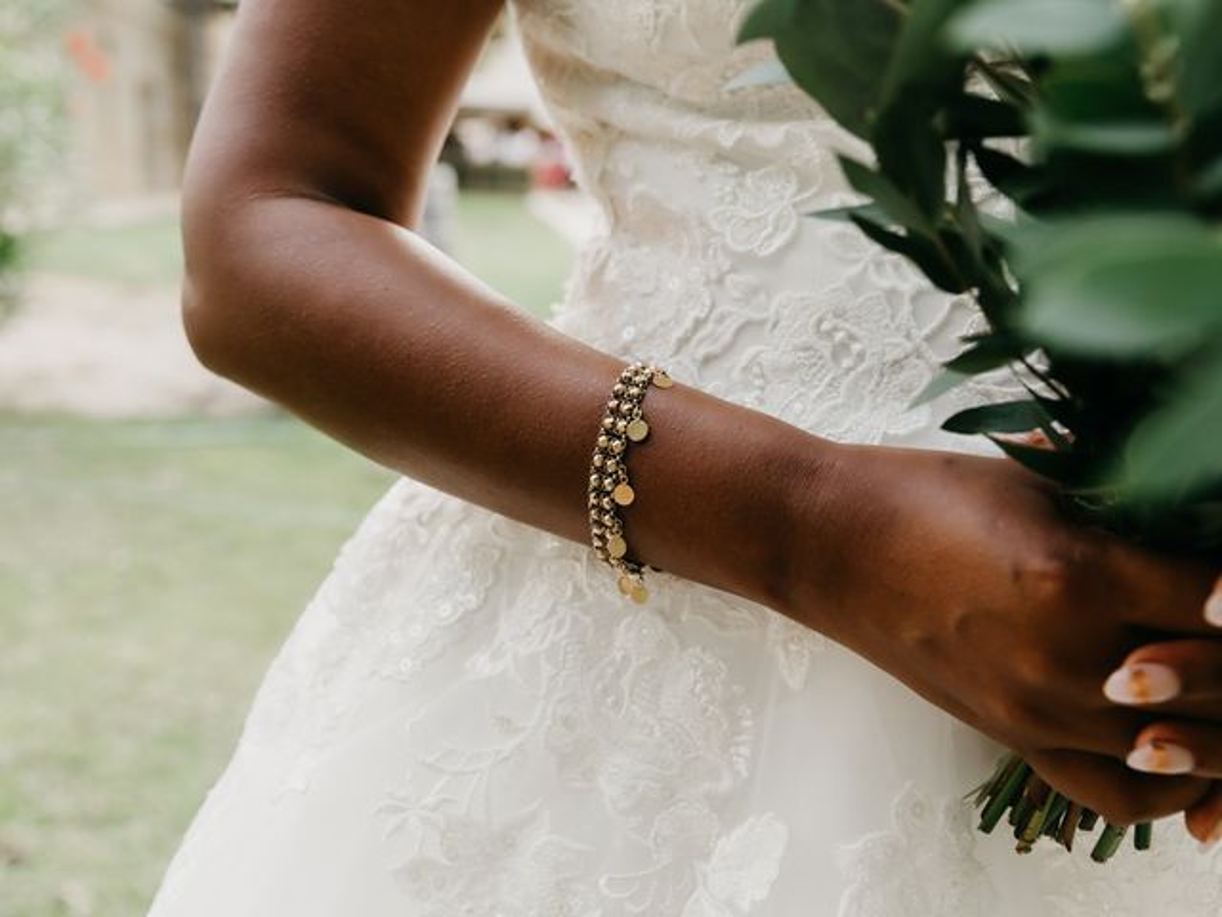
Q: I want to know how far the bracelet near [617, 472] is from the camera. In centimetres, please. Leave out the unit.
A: 65.8
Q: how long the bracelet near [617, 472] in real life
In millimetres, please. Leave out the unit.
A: 68
